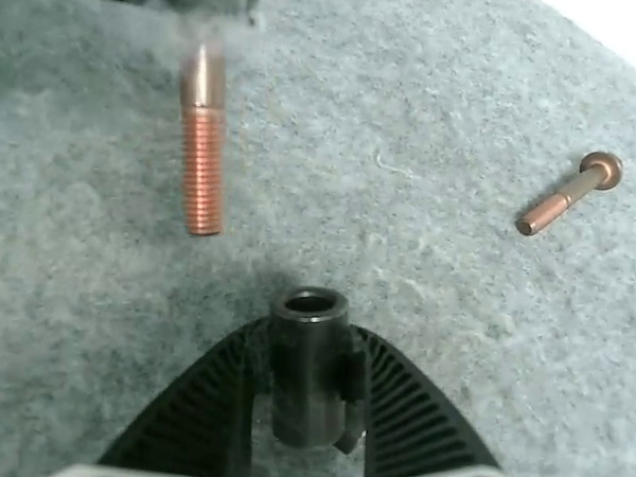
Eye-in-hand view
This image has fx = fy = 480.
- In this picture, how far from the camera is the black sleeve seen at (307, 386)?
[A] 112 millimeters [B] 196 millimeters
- [A] 112 millimeters
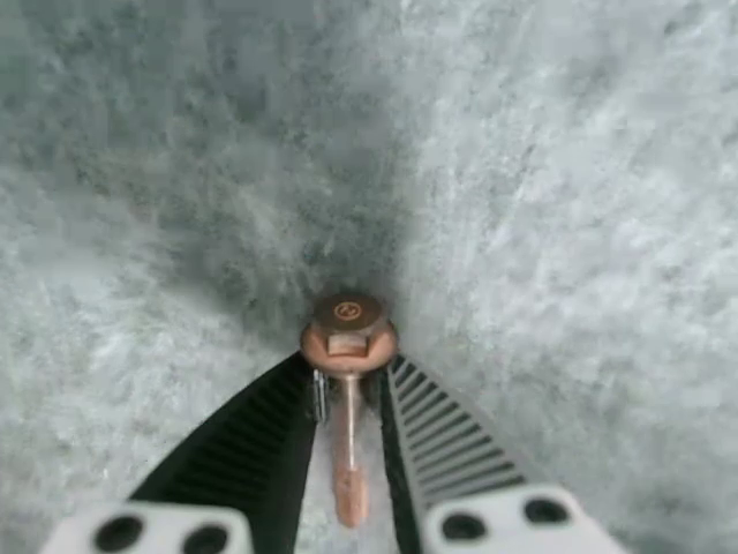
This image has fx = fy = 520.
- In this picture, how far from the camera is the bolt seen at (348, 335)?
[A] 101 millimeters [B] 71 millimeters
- [A] 101 millimeters
